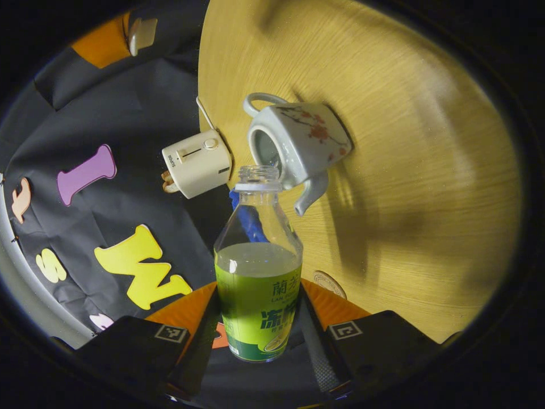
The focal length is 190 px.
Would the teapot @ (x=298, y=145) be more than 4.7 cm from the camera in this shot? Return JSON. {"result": true}
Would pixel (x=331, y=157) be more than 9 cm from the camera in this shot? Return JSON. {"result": true}
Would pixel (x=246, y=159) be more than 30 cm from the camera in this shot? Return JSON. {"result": true}
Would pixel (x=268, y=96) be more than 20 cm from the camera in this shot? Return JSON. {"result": false}
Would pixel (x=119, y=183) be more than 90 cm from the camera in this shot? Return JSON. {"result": false}
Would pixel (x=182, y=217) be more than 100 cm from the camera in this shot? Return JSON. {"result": false}
